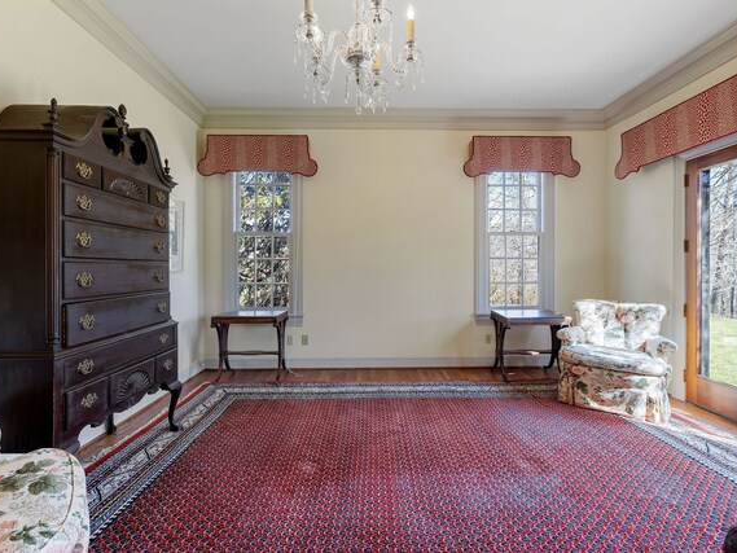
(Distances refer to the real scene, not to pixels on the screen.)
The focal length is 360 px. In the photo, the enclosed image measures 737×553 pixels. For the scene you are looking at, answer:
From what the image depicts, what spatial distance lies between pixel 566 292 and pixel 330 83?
349 cm

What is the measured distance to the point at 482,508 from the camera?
5.92ft

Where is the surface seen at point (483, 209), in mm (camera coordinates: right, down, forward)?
(1351, -786, 4220)

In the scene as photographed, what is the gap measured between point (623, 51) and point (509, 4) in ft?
4.18

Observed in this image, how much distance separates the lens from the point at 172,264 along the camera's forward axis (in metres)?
3.52

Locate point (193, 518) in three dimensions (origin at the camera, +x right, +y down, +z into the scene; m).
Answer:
(-0.84, 1.17, 1.77)

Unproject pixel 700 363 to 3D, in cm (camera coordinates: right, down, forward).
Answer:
(291, 76, 312)

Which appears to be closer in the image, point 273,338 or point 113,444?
point 113,444

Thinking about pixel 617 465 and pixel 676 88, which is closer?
pixel 617 465

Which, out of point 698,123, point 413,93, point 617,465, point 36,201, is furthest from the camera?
point 413,93

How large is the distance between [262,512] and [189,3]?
3.16 metres

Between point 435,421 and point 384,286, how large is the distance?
1785mm

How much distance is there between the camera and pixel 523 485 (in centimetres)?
198

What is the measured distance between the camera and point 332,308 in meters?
4.24

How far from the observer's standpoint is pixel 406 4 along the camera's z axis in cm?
250

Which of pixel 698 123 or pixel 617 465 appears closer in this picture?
pixel 617 465

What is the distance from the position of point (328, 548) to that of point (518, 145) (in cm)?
415

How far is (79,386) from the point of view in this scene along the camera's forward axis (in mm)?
1731

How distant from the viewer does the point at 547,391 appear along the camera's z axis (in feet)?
11.3

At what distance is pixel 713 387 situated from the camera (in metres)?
2.98

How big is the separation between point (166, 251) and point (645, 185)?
14.5 ft

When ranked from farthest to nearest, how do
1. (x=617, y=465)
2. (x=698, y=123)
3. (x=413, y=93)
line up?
(x=413, y=93) > (x=698, y=123) > (x=617, y=465)

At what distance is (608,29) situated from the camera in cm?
271
